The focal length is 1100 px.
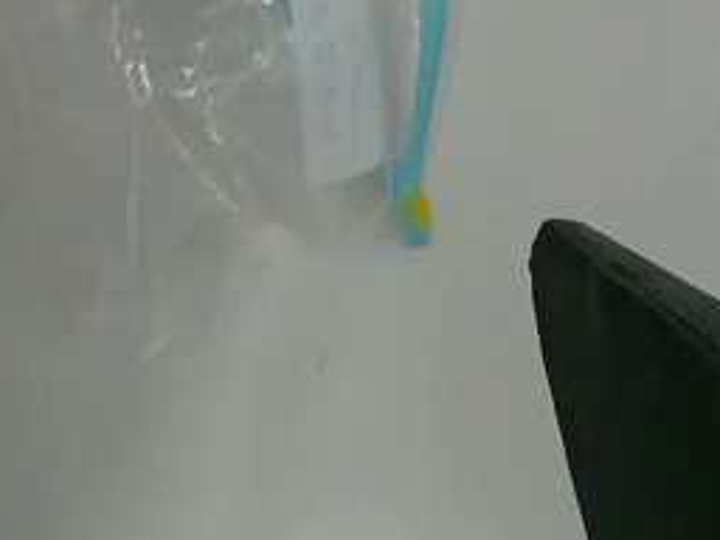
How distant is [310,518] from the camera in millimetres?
450

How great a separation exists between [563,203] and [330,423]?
149mm

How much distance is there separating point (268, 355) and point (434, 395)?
0.072 metres

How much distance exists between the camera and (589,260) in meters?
0.135

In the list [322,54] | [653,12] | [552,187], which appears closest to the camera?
[322,54]

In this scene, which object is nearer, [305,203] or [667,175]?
[305,203]

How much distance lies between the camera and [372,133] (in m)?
0.400

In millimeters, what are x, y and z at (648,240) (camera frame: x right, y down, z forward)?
(129, -15, 524)

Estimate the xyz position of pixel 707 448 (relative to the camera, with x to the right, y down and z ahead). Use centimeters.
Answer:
(3.0, 1.5, 10.5)

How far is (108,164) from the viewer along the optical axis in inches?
17.55

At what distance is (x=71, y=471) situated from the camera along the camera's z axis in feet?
1.381

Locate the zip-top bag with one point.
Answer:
[251, 26]

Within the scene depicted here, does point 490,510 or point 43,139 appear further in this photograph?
point 490,510

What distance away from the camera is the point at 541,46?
52.5cm

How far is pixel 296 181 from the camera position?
472 mm

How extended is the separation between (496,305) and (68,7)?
0.738 feet

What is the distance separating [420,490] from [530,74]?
0.195 meters

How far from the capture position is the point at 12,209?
0.429 metres
